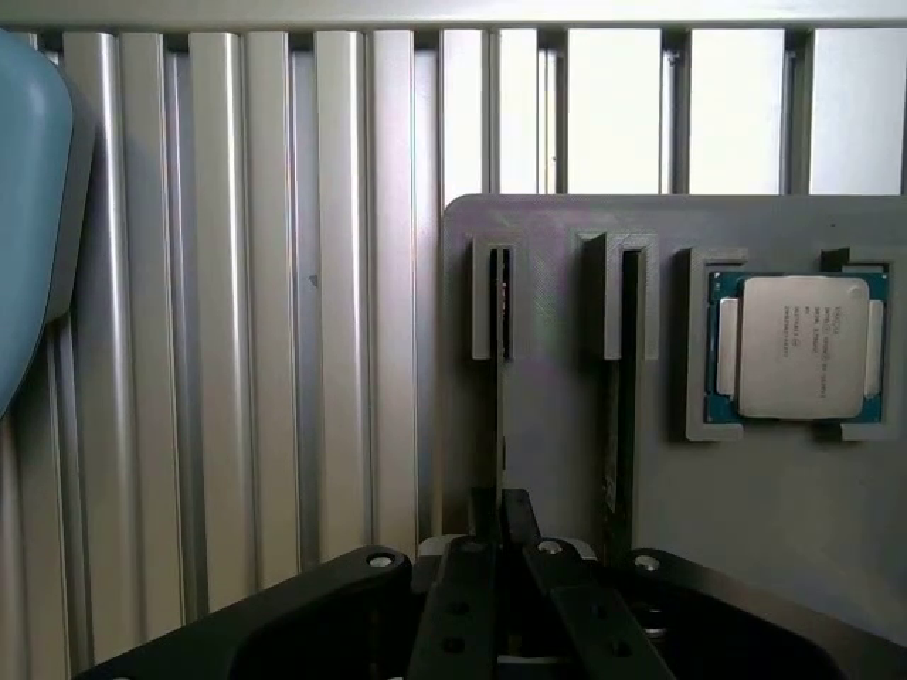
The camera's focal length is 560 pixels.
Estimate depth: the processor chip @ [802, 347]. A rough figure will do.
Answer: About 0.16 meters
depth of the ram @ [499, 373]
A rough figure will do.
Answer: About 0.16 meters
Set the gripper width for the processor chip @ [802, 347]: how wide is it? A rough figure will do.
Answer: About 0.05 meters
